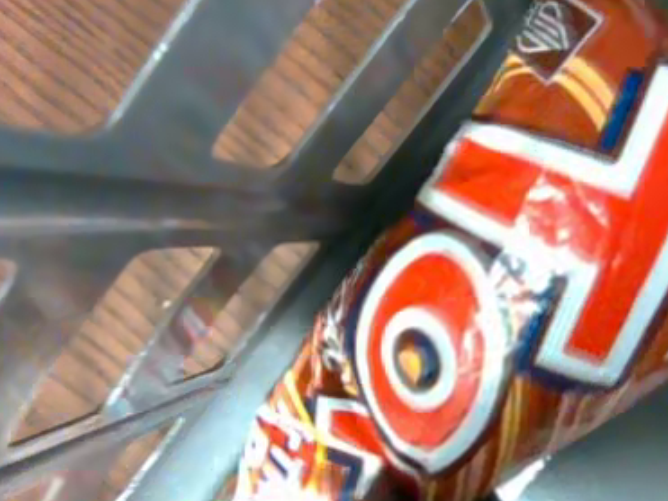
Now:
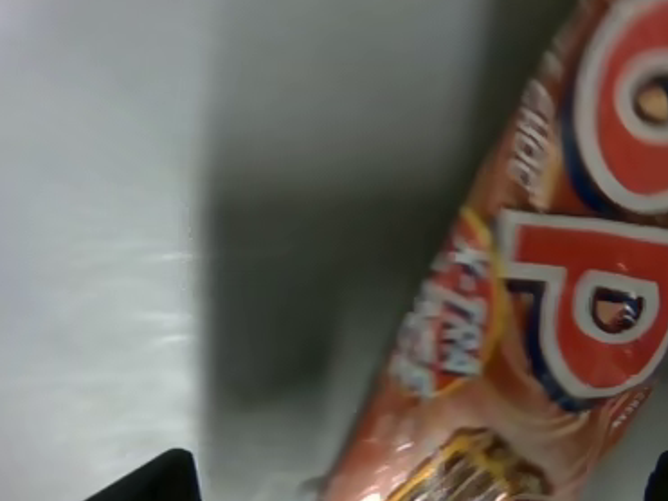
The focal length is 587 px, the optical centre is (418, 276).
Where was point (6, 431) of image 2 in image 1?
out of view
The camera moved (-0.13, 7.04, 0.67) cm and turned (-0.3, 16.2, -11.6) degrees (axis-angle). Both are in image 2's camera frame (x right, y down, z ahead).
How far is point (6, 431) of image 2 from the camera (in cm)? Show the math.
In image 1: out of view, so can't triangulate
Depth ≈ 10.6 cm
